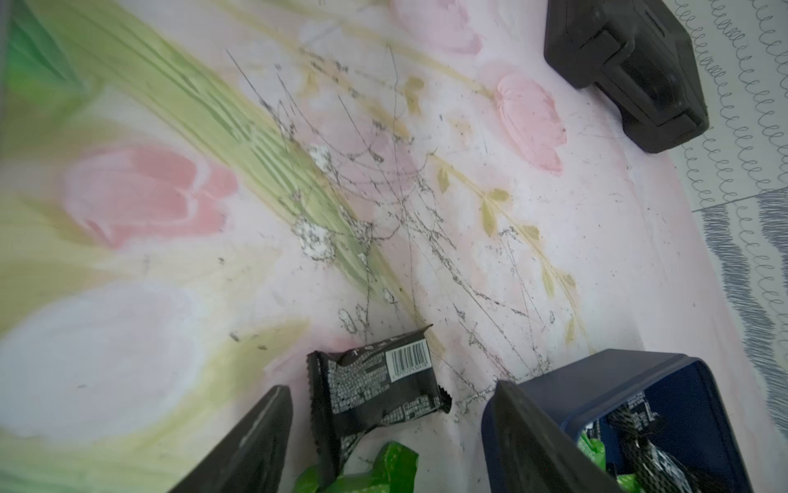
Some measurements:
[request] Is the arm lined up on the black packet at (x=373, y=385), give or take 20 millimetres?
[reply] no
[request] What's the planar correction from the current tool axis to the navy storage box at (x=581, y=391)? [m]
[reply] 0.119 metres to the right; 0.068 metres down
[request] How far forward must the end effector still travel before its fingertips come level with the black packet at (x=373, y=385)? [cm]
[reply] 3.0 centimetres
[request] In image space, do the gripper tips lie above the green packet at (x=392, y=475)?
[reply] yes
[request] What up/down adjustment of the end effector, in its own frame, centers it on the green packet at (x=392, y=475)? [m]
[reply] 0.074 metres down
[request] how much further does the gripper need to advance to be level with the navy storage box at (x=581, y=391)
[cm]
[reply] 5.4 centimetres
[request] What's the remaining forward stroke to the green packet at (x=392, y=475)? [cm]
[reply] 1.4 centimetres
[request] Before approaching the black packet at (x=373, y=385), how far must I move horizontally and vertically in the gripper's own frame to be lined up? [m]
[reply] 0.009 metres to the left; 0.033 metres down
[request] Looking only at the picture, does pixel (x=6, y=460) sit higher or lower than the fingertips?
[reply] lower
